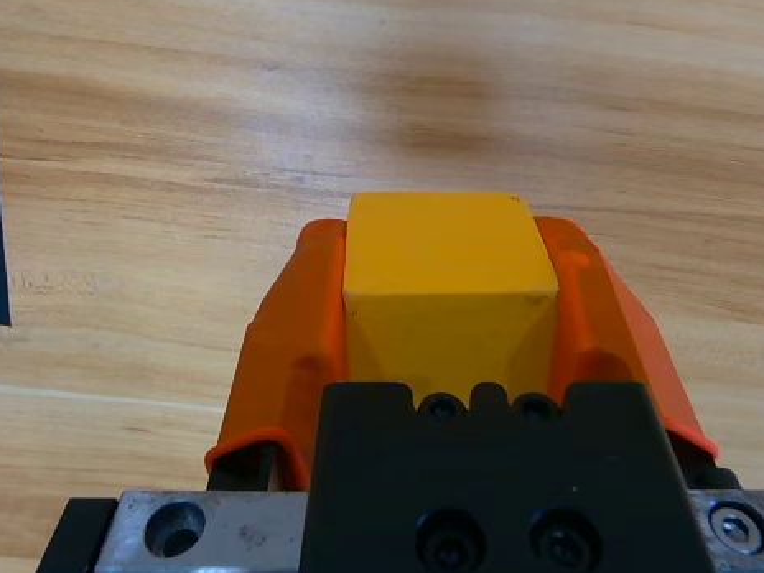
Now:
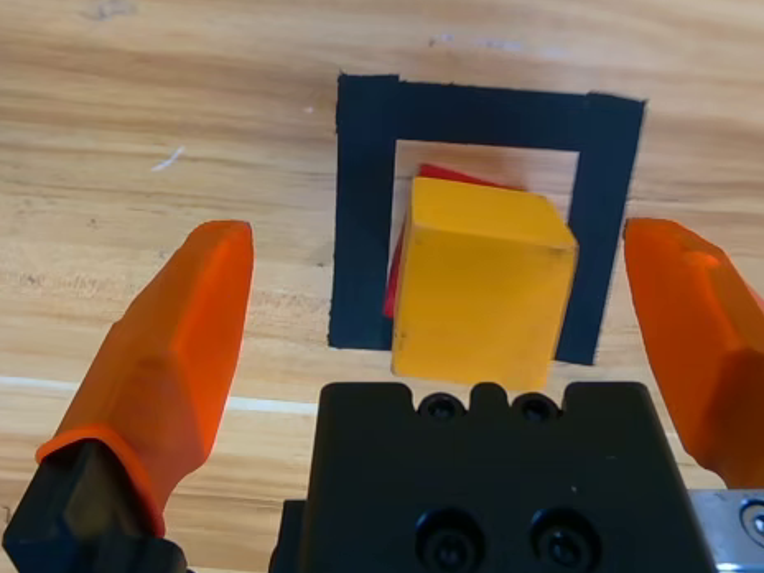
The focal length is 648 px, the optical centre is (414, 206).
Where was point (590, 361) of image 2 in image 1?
[5, 320]
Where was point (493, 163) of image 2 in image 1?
out of view
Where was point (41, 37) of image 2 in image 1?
out of view
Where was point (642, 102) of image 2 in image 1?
out of view
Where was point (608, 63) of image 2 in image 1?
out of view
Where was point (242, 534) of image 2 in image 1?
out of view
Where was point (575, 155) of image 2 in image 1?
out of view
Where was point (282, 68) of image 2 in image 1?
out of view
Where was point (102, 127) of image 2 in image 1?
out of view
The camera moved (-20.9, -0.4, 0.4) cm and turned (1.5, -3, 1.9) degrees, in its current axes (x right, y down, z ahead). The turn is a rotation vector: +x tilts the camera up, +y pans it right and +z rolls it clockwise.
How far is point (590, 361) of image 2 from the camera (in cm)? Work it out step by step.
Same point in image 1: (5, 320)
Lens distortion: small
Without the rotation = (5, 320) rotated by (-1.5, 3, -1.9) degrees = (53, 346)
Disparity in x = 53 - 590 = -537 px
Pixels from centre = 53 - 414 = -361 px
Depth = (focal length · move right - pixels from centre · move ahead) / disparity = (648 · (-20.9) - (-361) · 0.4) / (-537) = (-13543.2 - (-144.4)) / (-537) = -13398.8 / (-537) = 25.0 cm
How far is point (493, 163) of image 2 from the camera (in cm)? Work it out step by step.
Same point in image 1: out of view, so can't triangulate
Depth ≈ 22.3 cm
